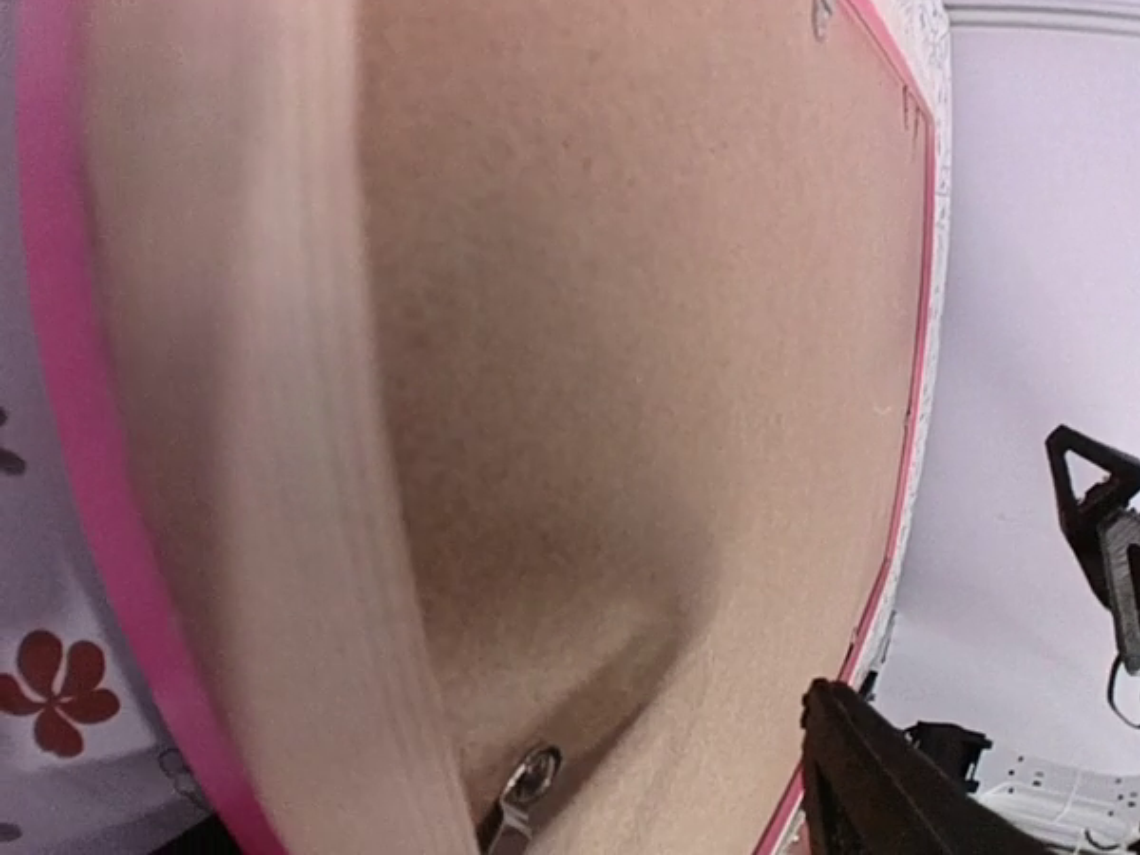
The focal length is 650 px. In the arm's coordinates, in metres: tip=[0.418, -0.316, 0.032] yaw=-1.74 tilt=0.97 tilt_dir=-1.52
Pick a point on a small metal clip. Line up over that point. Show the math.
Small metal clip: pixel (525, 783)
Where the gripper would land: (517, 674)
Error right in the picture ~ -0.004 m
Error up in the picture ~ -0.026 m
Picture right, in the arm's axes = (cos(yaw), sin(yaw)) = (cos(-1.74), sin(-1.74)) = (-0.168, -0.986)
Picture up, in the arm's axes = (-sin(yaw), cos(yaw)) = (0.986, -0.168)
Move = error right * picture right + error up * picture up = -0.004 * (-0.168, -0.986) + (-0.026) * (0.986, -0.168) = (-0.025, 0.008) m
Goal = tip + move = (0.418, -0.316) + (-0.025, 0.008) = (0.393, -0.308) m
Length of the move = sqrt((-0.025)**2 + 0.008**2) = 0.026 m
Lined up before moving (within 0.02 m)? 0.026 >= 0.02, so no
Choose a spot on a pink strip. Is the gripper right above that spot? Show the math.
Pink strip: pixel (162, 669)
Where the gripper would land: (517, 674)
Error right in the picture ~ -0.053 m
Error up in the picture ~ 0.027 m
Picture right, in the arm's axes = (cos(yaw), sin(yaw)) = (cos(-1.74), sin(-1.74)) = (-0.168, -0.986)
Picture up, in the arm's axes = (-sin(yaw), cos(yaw)) = (0.986, -0.168)
Move = error right * picture right + error up * picture up = -0.053 * (-0.168, -0.986) + 0.027 * (0.986, -0.168) = (0.036, 0.048) m
Goal = tip + move = (0.418, -0.316) + (0.036, 0.048) = (0.454, -0.268) m
Length of the move = sqrt(0.036**2 + 0.048**2) = 0.060 m
Lined up (within 0.02 m)? 0.060 >= 0.02, so no
